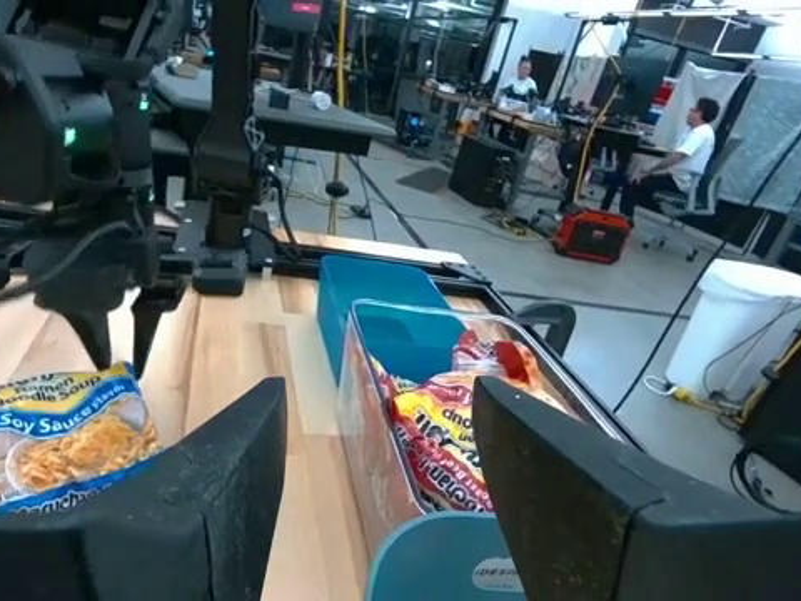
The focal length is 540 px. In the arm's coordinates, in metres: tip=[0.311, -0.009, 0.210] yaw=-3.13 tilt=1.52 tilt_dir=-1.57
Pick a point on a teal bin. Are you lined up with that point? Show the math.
Teal bin: at (381, 326)
Going straight down, the gripper lands: below the image
Offset right in the image ≈ 0.059 m
Offset up in the image ≈ 0.329 m
Image right, in the arm's axes = (cos(yaw), sin(yaw)) = (cos(-3.13), sin(-3.13)) = (-1.000, -0.012)
Image up, in the arm's axes = (-sin(yaw), cos(yaw)) = (0.012, -1.000)
Move = offset right * image right + offset up * image up = 0.059 * (-1.000, -0.012) + 0.329 * (0.012, -1.000) = (-0.055, -0.330) m
New position = tip + move = (0.311, -0.009) + (-0.055, -0.330) = (0.256, -0.339) m
Distance to move = sqrt((-0.055)^2 + (-0.330)^2) = 0.335 m
Lined up (within 0.02 m)? 0.335 >= 0.02, so no
